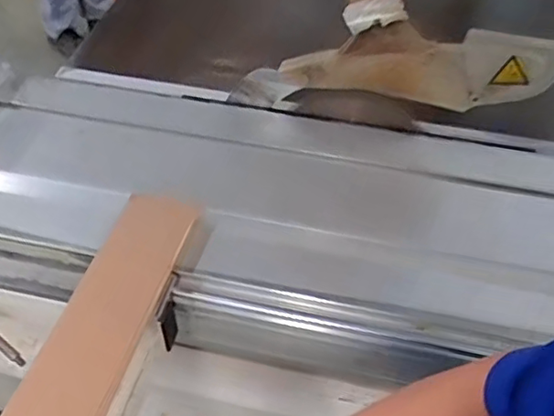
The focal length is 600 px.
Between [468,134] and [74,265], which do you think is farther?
[468,134]

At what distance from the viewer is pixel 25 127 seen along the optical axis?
1060 millimetres

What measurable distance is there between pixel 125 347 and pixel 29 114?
500 mm

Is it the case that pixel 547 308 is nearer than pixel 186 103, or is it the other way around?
pixel 547 308

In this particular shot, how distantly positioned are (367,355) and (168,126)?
1.695 feet

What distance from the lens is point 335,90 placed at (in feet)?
3.223

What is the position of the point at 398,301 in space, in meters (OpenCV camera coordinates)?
(0.160, 0.123, 0.788)

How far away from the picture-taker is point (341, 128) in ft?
3.395

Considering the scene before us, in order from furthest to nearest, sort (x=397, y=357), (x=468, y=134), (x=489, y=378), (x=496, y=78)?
1. (x=468, y=134)
2. (x=496, y=78)
3. (x=397, y=357)
4. (x=489, y=378)

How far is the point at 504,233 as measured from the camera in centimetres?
87.7

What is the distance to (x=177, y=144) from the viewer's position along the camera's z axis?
1.049 m

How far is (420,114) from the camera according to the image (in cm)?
100.5

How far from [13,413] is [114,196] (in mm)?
356

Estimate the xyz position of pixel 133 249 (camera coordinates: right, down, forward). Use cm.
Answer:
(-20.1, 5.7, 83.0)

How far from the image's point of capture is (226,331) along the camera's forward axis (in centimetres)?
88.3

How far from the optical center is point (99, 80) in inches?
44.56

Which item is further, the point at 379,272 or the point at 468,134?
the point at 468,134

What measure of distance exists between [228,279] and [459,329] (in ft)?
1.033

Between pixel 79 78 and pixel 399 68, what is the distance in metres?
0.599

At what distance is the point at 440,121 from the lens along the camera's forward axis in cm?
100.5

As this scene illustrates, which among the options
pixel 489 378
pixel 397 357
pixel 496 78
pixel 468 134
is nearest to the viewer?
pixel 489 378

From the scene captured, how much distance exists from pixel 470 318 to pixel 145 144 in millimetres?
615

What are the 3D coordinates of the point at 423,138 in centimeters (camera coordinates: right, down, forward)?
(25.1, -11.9, 102.9)
